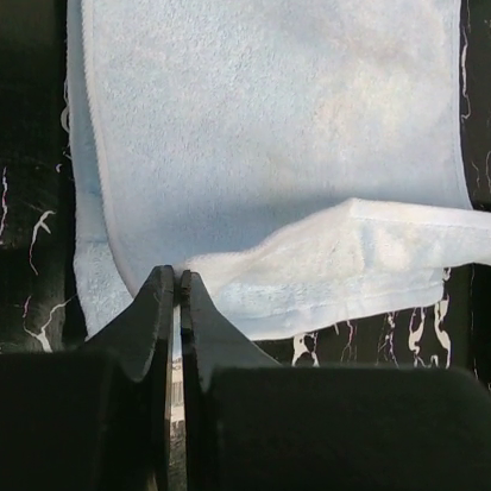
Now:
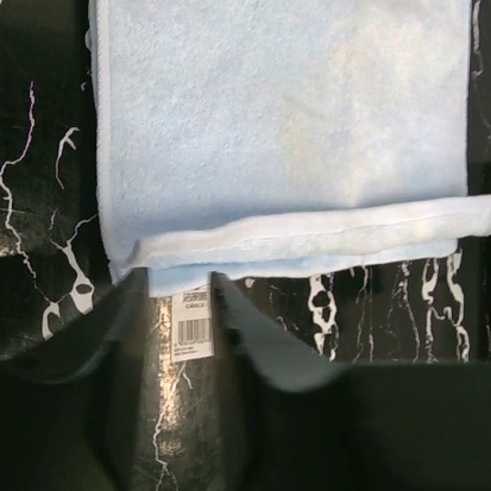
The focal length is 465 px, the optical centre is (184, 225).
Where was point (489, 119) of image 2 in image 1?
[477, 162]
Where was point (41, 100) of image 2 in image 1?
[14, 186]
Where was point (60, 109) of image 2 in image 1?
[34, 194]
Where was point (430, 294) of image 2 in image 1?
[417, 344]
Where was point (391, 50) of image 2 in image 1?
[378, 103]
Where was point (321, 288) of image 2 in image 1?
[305, 349]
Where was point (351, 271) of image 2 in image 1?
[335, 328]
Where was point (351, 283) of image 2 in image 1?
[335, 342]
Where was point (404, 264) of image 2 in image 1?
[390, 316]
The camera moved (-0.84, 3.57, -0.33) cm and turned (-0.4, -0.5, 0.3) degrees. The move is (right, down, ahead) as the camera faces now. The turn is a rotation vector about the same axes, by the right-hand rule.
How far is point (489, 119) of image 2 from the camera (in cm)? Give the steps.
Same point in image 1: (477, 162)
Lens distortion: small
Corrected for the turn = (477, 162) rotated by (0.4, 0.5, -0.3) degrees = (483, 157)
Parallax in y = 157 - 119 = 38 px
Pixels from centre = 157 - 225 = -68 px
Depth = (focal length × move down - pixels from centre × move ahead) / parallax = (465 × 3.57 - (-68) × (-0.33)) / 38 = (1660.05 - 22.44) / 38 = 1637.61 / 38 = 43.1 cm
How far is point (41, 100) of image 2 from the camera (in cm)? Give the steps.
Same point in image 1: (14, 186)
Lens distortion: small
Corrected for the turn = (14, 186) rotated by (0.4, 0.5, -0.3) degrees = (18, 184)
Parallax in y = 184 - 100 = 84 px
Pixels from centre = 184 - 225 = -41 px
Depth = (focal length × move down - pixels from centre × move ahead) / parallax = (465 × 3.57 - (-41) × (-0.33)) / 84 = (1660.05 - 13.53) / 84 = 1646.52 / 84 = 19.6 cm
